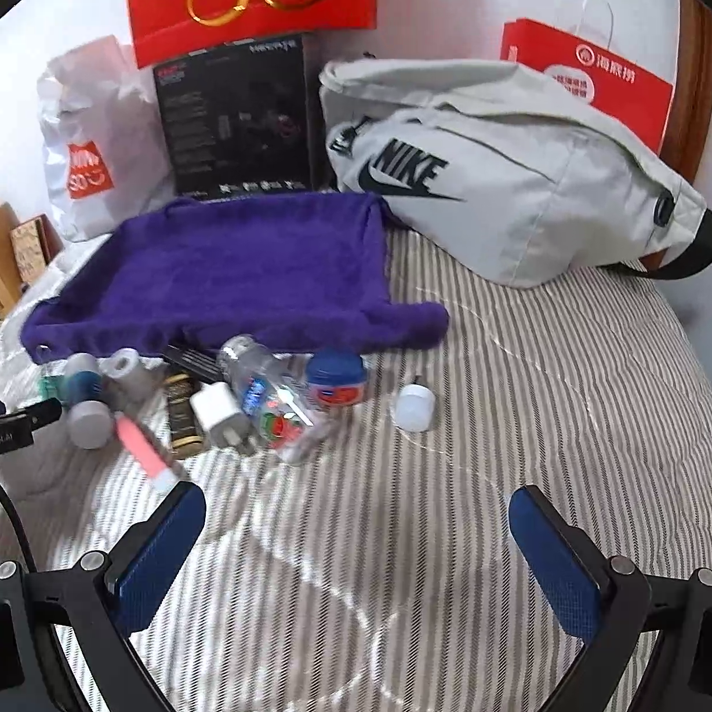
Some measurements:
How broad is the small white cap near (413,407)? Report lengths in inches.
0.9 inches
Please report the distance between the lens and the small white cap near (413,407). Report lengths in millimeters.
211 millimeters
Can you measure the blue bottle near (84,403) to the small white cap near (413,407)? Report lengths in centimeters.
22.3 centimeters
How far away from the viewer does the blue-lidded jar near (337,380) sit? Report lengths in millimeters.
209 millimeters
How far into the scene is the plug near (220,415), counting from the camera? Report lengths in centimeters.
19.8 centimeters
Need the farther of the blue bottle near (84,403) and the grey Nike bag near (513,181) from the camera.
the grey Nike bag
